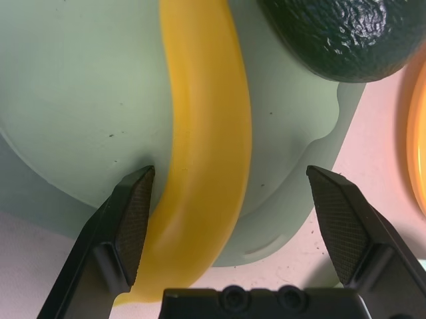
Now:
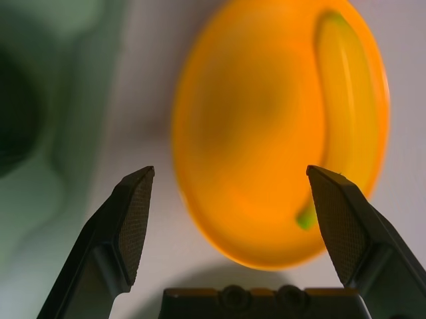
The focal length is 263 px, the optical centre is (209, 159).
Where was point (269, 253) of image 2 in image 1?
out of view
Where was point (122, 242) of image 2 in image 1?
on the gripper
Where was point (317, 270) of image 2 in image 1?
out of view
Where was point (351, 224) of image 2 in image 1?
on the gripper
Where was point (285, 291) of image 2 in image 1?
on the gripper
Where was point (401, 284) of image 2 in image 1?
on the gripper
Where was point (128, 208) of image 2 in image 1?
on the gripper
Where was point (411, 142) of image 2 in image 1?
out of view
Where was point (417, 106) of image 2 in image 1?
out of view
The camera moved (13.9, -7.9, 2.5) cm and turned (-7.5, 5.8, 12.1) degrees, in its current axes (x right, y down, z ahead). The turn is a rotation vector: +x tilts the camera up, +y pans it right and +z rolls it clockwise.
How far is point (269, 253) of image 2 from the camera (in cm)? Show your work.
Match in image 1: out of view, so can't triangulate
Estimated depth ≈ 20.4 cm
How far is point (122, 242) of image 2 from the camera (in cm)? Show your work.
Match in image 1: it moves with the camera, so can't triangulate
Estimated depth ≈ 8.2 cm
